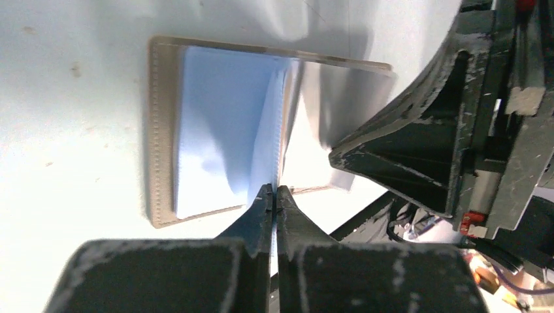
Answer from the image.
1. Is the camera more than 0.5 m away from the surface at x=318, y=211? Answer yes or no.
No
